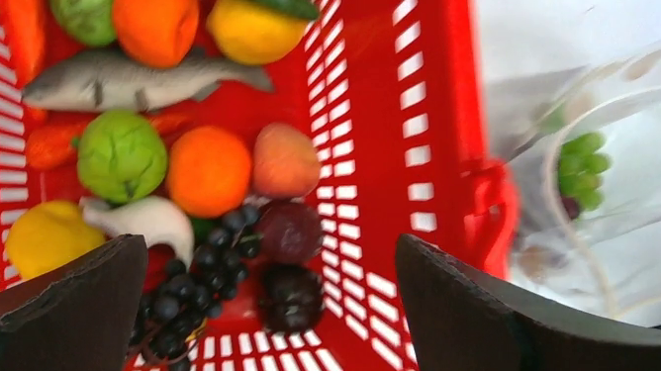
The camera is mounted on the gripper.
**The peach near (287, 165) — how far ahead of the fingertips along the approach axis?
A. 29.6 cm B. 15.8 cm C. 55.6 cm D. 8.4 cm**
B

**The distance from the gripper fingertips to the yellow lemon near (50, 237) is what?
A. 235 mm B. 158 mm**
A

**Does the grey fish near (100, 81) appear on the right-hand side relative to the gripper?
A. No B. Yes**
A

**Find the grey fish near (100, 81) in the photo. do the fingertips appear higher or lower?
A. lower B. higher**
A

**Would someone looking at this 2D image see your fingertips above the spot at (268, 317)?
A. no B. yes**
B

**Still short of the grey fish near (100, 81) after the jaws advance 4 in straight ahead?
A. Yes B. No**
A

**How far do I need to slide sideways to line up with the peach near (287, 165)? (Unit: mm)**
13 mm right.

